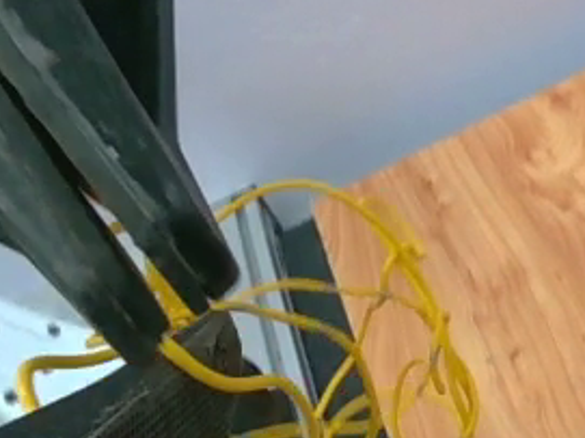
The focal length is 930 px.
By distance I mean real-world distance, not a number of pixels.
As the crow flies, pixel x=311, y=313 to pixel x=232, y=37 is 21 centimeters.
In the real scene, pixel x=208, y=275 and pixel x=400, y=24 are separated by 63 centimeters, point to point.
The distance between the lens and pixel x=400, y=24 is 70 centimeters.
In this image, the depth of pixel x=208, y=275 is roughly 9 centimeters.
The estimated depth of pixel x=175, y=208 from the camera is 9 centimeters.
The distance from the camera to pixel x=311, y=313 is 66 centimeters.
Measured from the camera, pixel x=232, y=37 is 68 centimeters away.
